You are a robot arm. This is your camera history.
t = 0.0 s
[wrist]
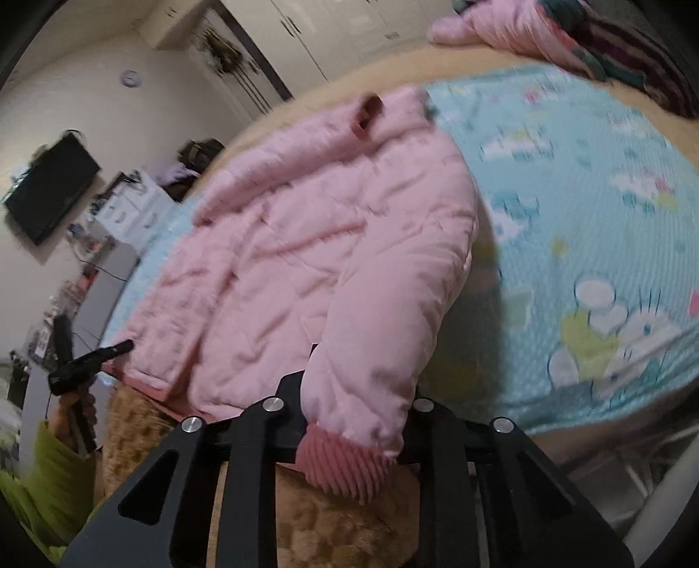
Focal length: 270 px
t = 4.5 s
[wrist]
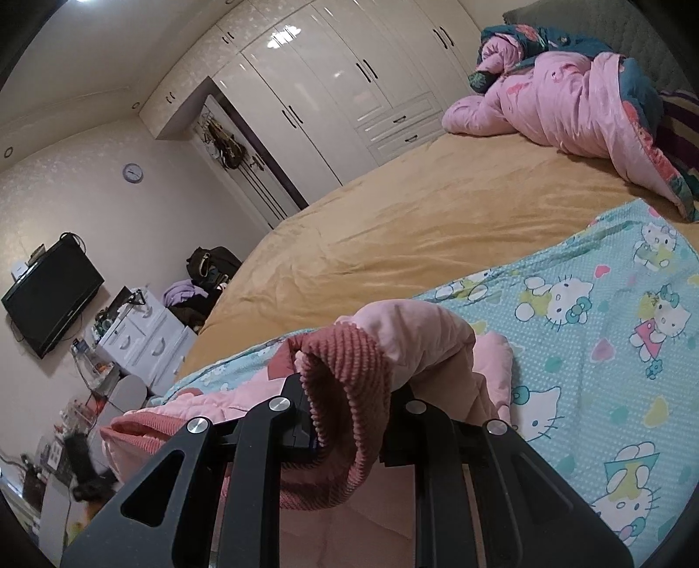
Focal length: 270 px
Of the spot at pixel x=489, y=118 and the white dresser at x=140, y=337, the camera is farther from the white dresser at x=140, y=337.
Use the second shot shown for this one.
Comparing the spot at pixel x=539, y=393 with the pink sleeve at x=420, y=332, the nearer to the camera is the pink sleeve at x=420, y=332.
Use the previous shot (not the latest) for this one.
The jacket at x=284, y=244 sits 11.0 in from the camera.
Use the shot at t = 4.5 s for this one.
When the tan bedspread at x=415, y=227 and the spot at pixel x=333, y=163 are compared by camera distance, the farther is the spot at pixel x=333, y=163.
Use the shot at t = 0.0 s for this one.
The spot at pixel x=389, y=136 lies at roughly 13.0 in from the camera.
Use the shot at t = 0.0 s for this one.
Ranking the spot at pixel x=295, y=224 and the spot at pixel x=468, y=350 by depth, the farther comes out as the spot at pixel x=295, y=224.
